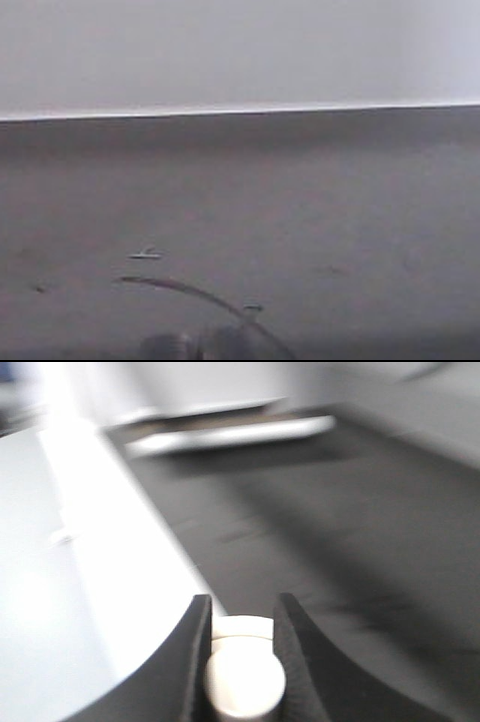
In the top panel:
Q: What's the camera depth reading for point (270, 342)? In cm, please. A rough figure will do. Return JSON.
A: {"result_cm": 52}
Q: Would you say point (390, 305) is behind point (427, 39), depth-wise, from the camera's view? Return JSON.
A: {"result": false}
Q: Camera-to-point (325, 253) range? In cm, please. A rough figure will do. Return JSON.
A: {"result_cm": 64}
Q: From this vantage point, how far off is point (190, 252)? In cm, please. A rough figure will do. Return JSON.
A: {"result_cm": 64}
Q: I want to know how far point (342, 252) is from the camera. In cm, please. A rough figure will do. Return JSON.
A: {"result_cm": 64}
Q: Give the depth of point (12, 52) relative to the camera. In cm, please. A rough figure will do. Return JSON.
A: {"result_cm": 95}
